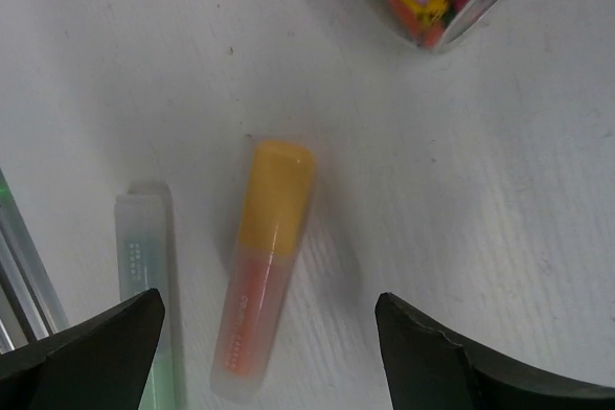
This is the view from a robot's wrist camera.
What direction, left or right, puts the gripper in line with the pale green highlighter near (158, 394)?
Left
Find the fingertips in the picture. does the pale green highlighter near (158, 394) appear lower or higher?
Lower
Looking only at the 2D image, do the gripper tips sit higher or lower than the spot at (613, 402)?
Higher
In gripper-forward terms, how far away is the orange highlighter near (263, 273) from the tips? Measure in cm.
1.6 cm
